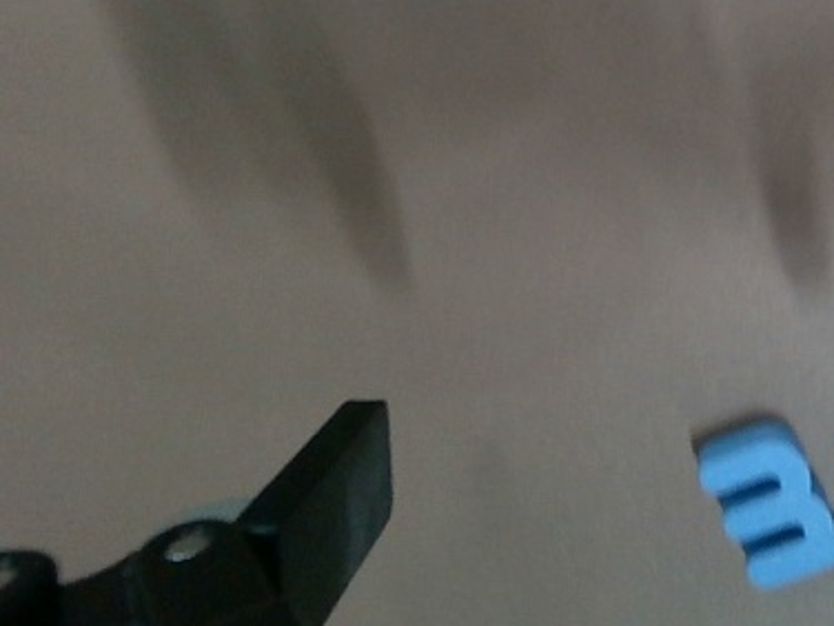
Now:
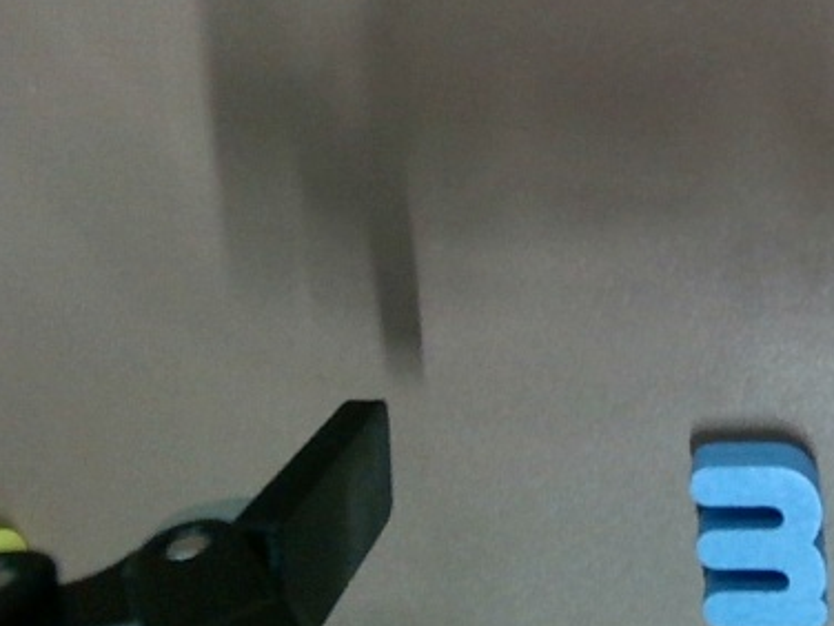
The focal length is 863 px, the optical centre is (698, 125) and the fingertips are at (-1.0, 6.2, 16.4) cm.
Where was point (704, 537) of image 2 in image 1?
[729, 517]
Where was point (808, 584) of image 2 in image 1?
[821, 528]
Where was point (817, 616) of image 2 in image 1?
out of view
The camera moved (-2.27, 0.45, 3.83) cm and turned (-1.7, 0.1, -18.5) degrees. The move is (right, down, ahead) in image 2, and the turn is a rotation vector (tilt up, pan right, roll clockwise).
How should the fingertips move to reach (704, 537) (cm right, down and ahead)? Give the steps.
In image 1: (729, 517)
Lens distortion: small
Without the rotation = (729, 517) rotated by (1.7, -0.1, 18.5) degrees = (607, 476)
Parallax in x = 607 - 704 = -97 px
Pixels from centre = 607 - 698 = -91 px
Depth = (focal length · move right - pixels from centre · move ahead) / parallax = (863 · (-2.27) - (-91) · 3.83) / (-97) = (-1959.01 - (-348.53)) / (-97) = -1610.48 / (-97) = 16.6 cm
Right of the camera = (x - centre x) · depth / focal length = (704 - 698) · 16.6 / 863 = 0.1 cm
Down from the camera = (y - centre y) · depth / focal length = (537 - 125) · 16.6 / 863 = 7.9 cm
From the fingertips = (right, down, depth) - fingertips = (0.1, 7.9, 16.6) - (-1.0, 6.2, 16.4) = (1.1, 1.7, 0.2) cm
Between the fingers? maybe
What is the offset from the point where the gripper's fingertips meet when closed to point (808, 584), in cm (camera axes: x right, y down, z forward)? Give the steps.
In image 1: (821, 528)
Lens distortion: small
Without the rotation = (821, 528) rotated by (1.7, -0.1, 18.5) degrees = (690, 515)
Parallax in x = 690 - 808 = -118 px
Pixels from centre = 690 - 698 = -8 px
Depth = (focal length · move right - pixels from centre · move ahead) / parallax = (863 · (-2.27) - (-8) · 3.83) / (-118) = (-1959.01 - (-30.64)) / (-118) = -1928.37 / (-118) = 16.3 cm
Right of the camera = (x - centre x) · depth / focal length = (808 - 698) · 16.3 / 863 = 2.1 cm
Down from the camera = (y - centre y) · depth / focal length = (584 - 125) · 16.3 / 863 = 8.7 cm
From the fingertips = (right, down, depth) - fingertips = (2.1, 8.7, 16.3) - (-1.0, 6.2, 16.4) = (3.1, 2.5, -0.1) cm
Between the fingers? no
